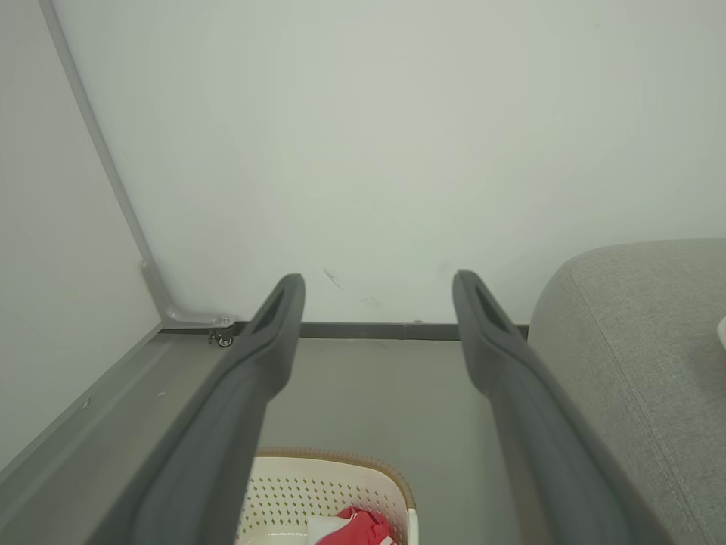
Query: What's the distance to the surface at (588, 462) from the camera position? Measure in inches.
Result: ~2.3 in.
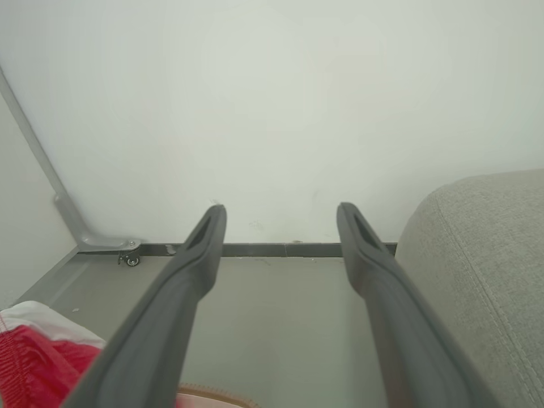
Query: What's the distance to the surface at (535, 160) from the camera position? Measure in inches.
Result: ~22.1 in.
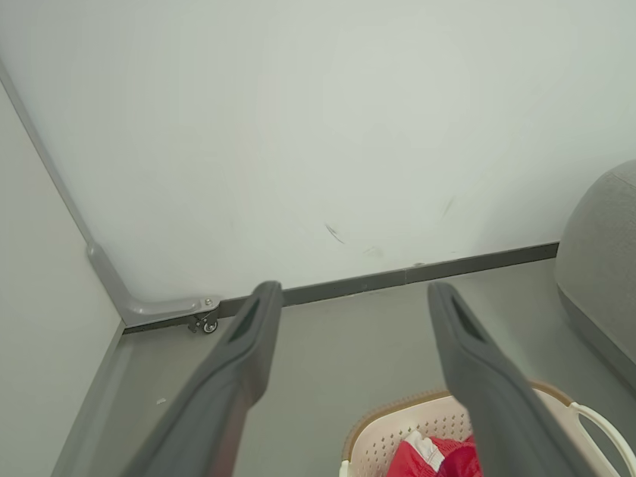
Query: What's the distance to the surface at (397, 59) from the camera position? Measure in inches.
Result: ~27.2 in.
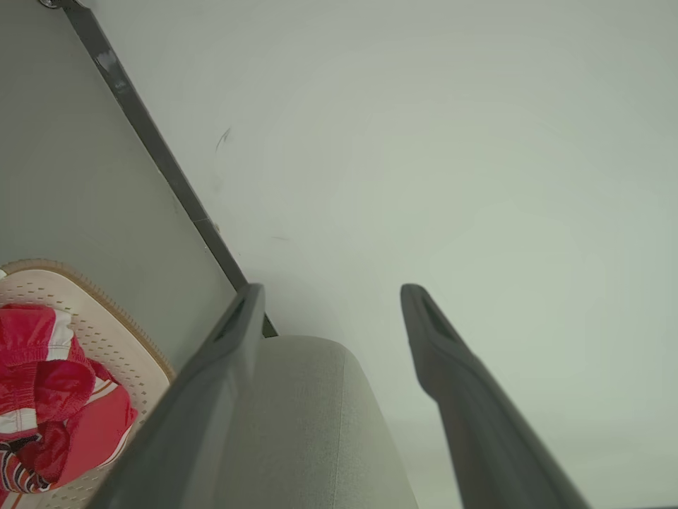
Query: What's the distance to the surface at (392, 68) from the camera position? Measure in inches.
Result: ~26.1 in.
